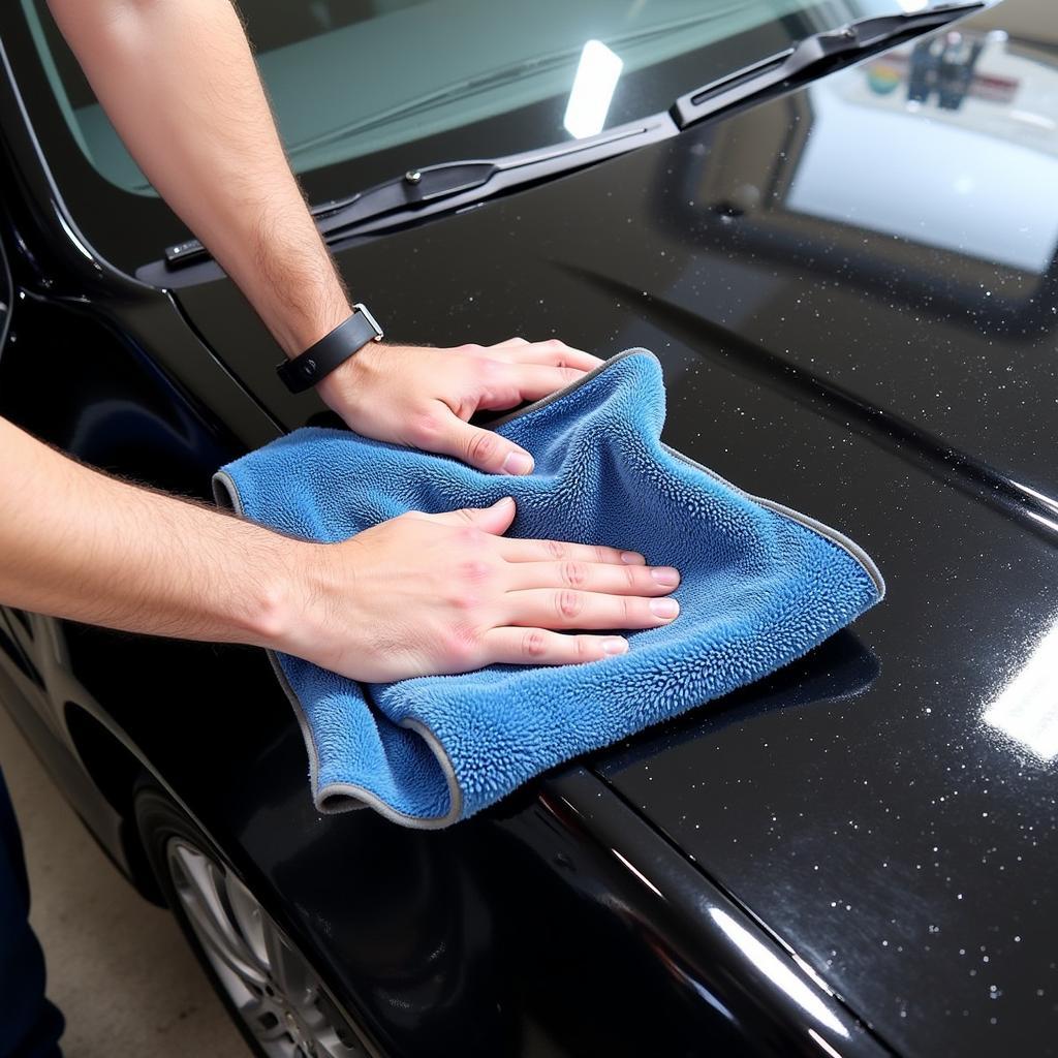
* **depth to the wristwatch:** 98.3cm
* **depth of the spot at pixel (325, 631):** 84.5cm
* **the spot at pixel (454, 559) compared to the spot at pixel (796, 169), nearer:** the spot at pixel (454, 559)
* **more distant: the wiper blade seen at (457, 185) or the blue microfiber towel:** the wiper blade
